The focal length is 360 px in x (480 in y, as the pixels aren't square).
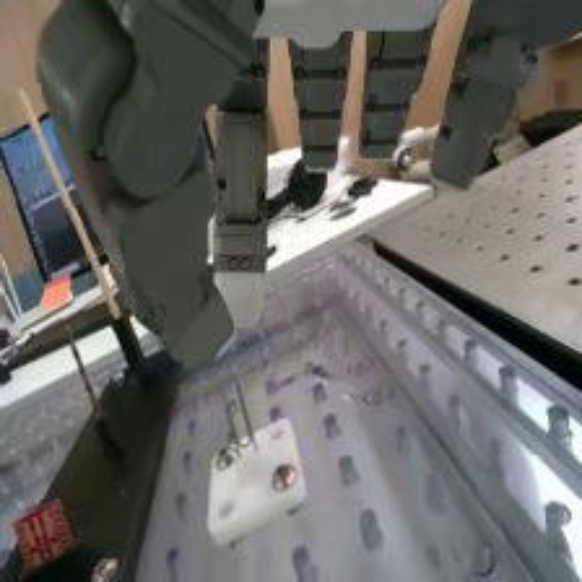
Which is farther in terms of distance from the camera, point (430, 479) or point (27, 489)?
point (27, 489)

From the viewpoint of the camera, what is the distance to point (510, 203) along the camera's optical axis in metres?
0.293

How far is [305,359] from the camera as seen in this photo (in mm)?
222

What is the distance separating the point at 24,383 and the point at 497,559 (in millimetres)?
816

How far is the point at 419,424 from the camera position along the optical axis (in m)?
0.146

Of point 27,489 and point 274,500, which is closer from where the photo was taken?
point 274,500

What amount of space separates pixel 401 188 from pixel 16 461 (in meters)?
0.709

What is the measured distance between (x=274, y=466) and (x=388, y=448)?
0.047 m

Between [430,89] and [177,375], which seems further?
[430,89]

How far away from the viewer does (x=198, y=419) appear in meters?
0.214

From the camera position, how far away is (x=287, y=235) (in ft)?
2.660

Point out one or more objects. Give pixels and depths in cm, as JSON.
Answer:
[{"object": "small white plate", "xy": [255, 500], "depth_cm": 13.8}]

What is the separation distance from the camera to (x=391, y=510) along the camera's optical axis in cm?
12.2

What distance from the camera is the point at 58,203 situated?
0.947 m

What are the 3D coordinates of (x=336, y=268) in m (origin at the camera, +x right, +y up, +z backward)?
(0.038, 0.014, -0.325)

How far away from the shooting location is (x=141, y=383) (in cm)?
26.9

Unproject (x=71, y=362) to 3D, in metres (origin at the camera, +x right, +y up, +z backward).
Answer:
(-0.422, -0.103, -0.667)

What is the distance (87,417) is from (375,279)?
0.243 meters
